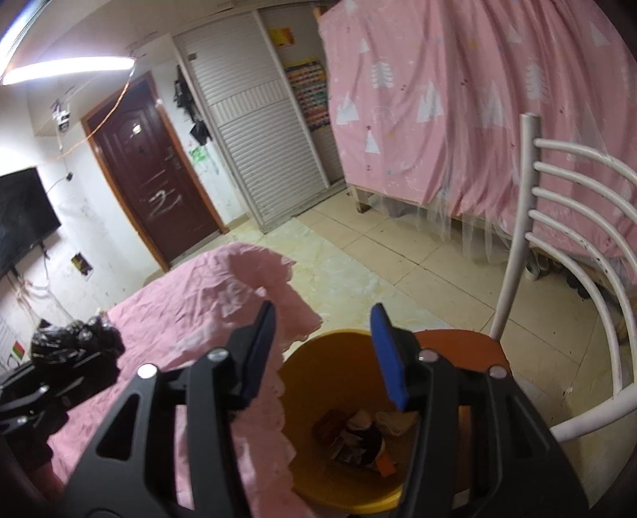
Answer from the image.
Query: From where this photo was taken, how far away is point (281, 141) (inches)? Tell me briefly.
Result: From the lens, point (281, 141) is about 75.2 in away.
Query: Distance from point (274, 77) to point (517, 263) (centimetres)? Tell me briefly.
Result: Taking depth into account, point (517, 263) and point (274, 77) are 211.8 cm apart.
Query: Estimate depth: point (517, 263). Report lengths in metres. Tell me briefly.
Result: Point (517, 263) appears at a camera distance of 0.302 m.
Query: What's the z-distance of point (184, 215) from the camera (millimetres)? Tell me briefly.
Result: From where the picture was taken, point (184, 215) is about 2305 mm away.
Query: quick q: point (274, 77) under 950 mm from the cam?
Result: nope
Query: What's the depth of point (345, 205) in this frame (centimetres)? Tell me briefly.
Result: Along the camera's viewing axis, point (345, 205) is 206.3 cm out.
